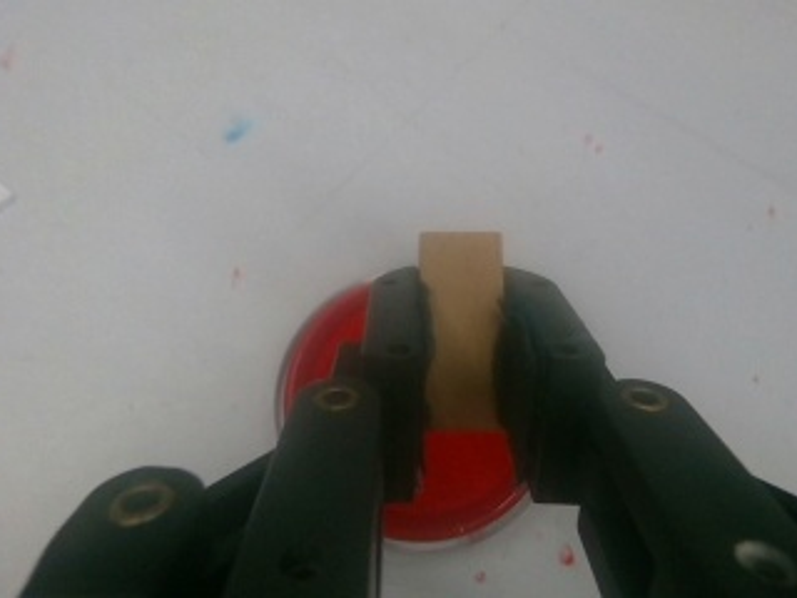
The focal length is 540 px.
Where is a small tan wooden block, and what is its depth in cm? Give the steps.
Pixel: (462, 255)
Opposite edges: (460, 232), (460, 427)
Apparent span = 427 - 232 = 195 px
True span ~ 3.6 cm
Distance = focal length * true span / apparent span = 540 * 3.6 / 195 = 10.0 cm
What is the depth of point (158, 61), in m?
0.213
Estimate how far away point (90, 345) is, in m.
0.163
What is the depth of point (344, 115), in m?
0.210
